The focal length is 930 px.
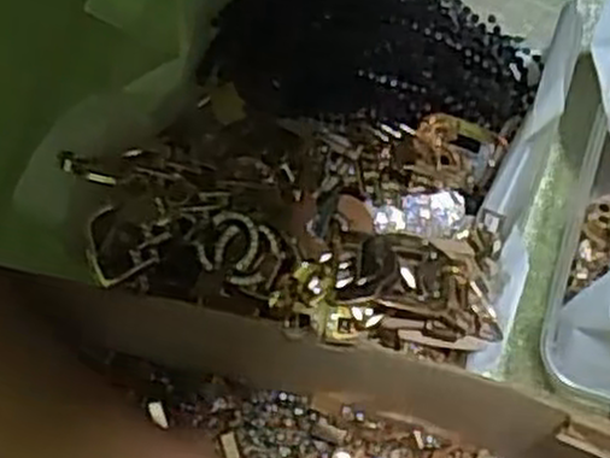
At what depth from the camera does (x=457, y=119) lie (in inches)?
18.44

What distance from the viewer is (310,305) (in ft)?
1.232

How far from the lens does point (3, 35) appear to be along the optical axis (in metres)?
0.530

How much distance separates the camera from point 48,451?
29.8 centimetres

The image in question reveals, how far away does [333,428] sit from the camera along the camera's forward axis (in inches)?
16.48

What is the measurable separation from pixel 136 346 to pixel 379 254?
105 mm

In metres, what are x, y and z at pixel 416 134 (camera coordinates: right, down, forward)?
(0.055, -0.046, 0.464)

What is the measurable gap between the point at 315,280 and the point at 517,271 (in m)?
0.087

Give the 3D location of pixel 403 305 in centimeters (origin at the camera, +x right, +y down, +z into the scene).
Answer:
(4.0, 3.1, 37.3)

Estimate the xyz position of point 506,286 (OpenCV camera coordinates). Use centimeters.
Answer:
(8.6, 2.5, 39.2)

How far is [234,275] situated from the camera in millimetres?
376

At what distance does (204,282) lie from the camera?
38.7cm

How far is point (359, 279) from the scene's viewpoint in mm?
369

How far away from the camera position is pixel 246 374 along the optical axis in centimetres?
39.4

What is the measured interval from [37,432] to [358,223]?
16.1cm
